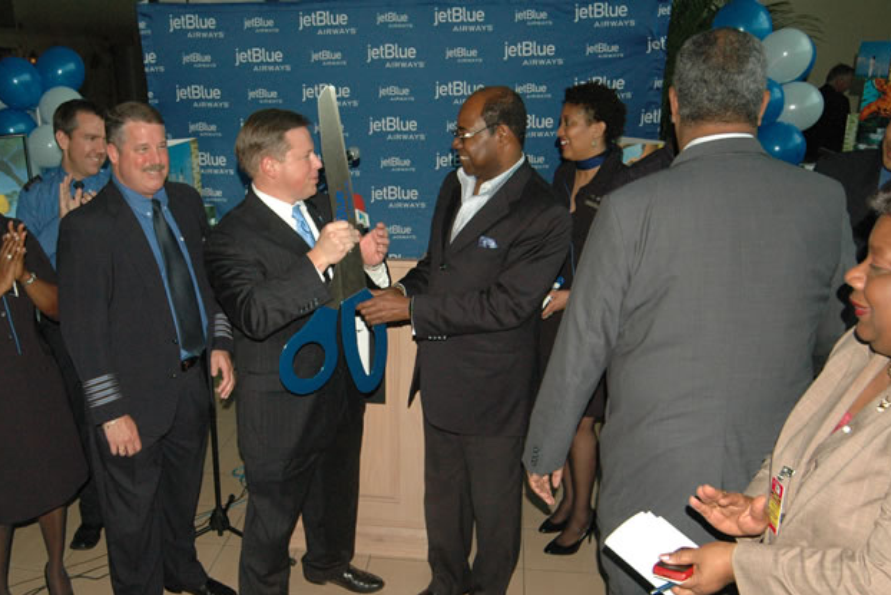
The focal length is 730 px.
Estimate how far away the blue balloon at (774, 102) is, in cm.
512.9
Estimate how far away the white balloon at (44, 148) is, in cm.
483.6
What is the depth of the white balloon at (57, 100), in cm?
505.5
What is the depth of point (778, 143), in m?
5.062
